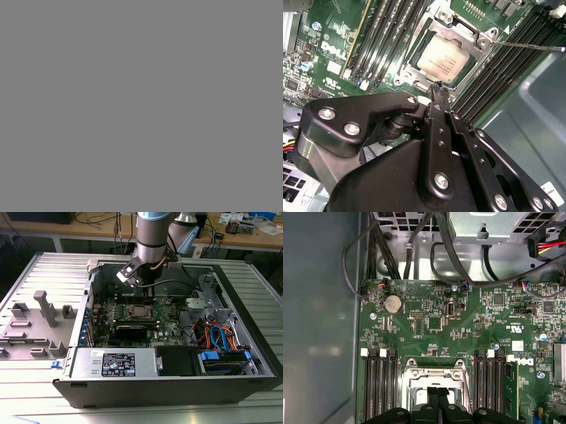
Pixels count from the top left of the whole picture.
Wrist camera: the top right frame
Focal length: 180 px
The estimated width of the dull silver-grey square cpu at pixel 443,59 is 43 mm.
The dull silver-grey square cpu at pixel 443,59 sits 174 mm from the camera.
